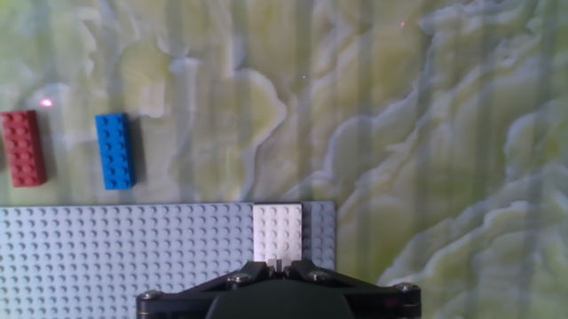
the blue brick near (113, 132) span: 4.7cm
